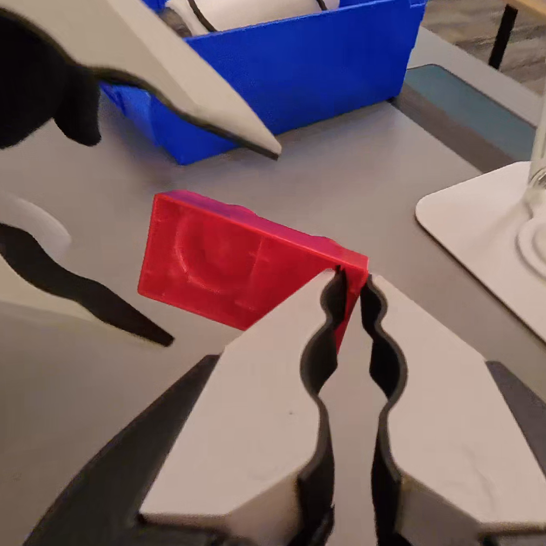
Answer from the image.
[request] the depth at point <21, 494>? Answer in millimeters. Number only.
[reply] 230
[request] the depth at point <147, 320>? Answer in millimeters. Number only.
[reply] 142
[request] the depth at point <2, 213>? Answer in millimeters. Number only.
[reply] 158
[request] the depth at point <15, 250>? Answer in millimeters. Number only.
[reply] 133
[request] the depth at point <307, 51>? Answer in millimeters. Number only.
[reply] 399
